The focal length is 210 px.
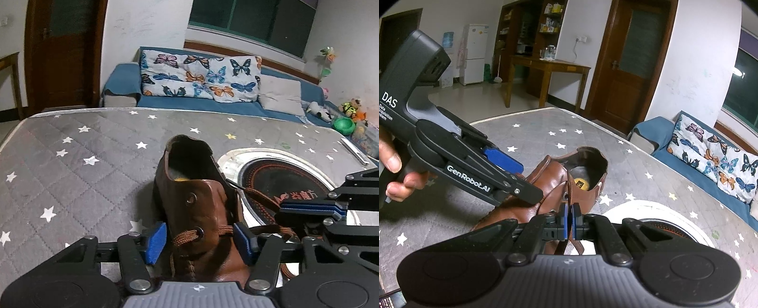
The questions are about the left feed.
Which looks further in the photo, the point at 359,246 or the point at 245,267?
the point at 245,267

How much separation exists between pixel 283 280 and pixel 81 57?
2.38 metres

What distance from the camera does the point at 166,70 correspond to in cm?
162.4

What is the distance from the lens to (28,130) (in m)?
0.37

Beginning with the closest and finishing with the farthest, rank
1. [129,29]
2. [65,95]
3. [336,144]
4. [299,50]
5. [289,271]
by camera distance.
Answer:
[289,271], [336,144], [129,29], [65,95], [299,50]

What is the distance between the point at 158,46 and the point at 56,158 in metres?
1.80

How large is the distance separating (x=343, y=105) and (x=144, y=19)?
247.1 cm

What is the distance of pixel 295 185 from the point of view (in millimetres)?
365

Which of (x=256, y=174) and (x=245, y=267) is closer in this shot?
(x=245, y=267)

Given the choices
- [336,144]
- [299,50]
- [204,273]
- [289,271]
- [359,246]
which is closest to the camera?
[359,246]

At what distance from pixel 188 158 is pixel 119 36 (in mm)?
1877

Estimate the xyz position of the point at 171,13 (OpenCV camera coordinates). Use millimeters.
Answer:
(-183, -1333, 1596)

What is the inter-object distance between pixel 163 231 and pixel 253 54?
113.49 inches

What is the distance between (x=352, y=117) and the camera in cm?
186.7

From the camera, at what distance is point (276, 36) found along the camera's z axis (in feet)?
8.27

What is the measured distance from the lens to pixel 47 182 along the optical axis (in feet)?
0.85

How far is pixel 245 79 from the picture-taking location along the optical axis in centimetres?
184.7

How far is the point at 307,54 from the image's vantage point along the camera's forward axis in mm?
2641

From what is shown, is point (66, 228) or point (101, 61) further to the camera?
point (101, 61)

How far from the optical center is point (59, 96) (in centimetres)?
195.1

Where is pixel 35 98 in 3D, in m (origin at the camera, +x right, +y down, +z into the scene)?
(-1.669, -0.664, 1.705)

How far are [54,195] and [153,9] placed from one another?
6.293 ft

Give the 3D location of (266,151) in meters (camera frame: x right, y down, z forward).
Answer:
(0.176, -0.008, 0.448)
